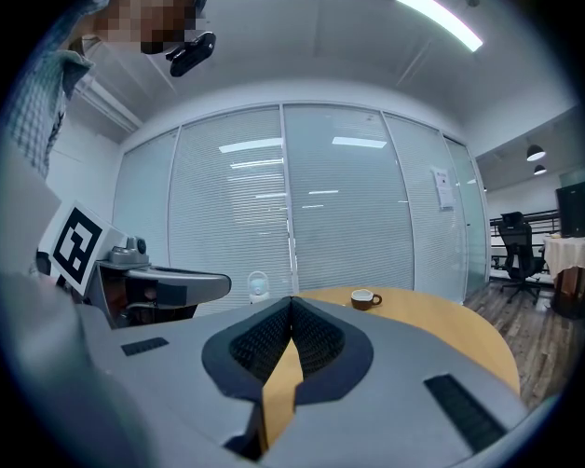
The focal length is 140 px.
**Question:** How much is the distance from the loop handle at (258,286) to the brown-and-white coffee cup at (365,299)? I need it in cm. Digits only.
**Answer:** 44.8

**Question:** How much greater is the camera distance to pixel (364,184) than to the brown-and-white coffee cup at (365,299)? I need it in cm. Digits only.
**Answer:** 51.6

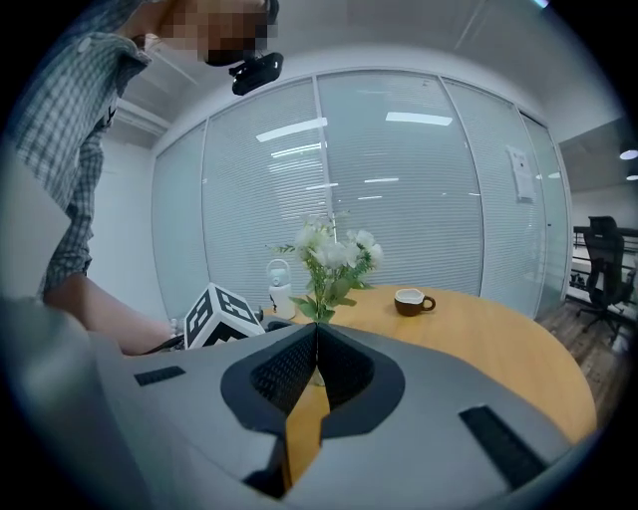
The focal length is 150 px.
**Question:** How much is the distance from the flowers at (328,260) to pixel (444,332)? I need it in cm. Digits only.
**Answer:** 39.4

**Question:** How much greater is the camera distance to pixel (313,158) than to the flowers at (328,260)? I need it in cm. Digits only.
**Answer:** 65.5

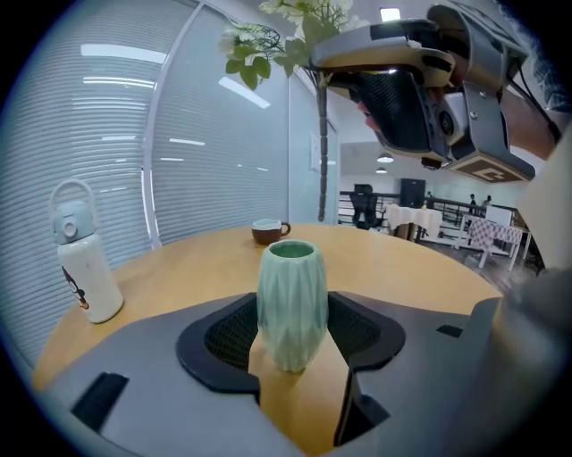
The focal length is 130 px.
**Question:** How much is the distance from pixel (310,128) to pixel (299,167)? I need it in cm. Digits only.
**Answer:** 64.1

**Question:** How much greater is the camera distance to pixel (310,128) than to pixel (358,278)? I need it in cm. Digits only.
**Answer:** 125.5

